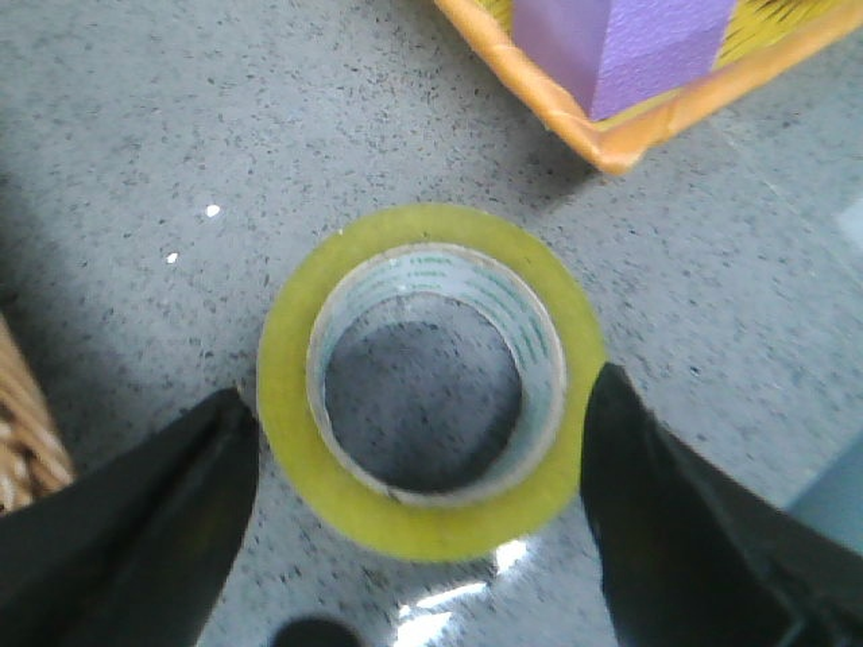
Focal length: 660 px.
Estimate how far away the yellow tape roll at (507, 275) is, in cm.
20.4
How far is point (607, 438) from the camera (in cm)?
10.4
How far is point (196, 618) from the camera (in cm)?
8.9
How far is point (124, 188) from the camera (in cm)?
26.1
